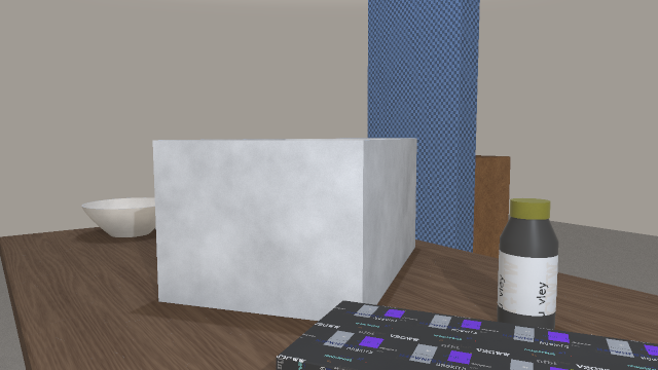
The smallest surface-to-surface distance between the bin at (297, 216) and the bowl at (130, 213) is 18 cm.
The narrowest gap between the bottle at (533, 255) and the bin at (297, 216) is 10 cm.
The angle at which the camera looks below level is 6 deg.
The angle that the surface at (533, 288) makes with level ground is 90 deg.
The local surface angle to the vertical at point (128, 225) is 41 deg.
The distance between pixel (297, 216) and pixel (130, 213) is 41 cm.
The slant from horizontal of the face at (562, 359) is 0 deg.
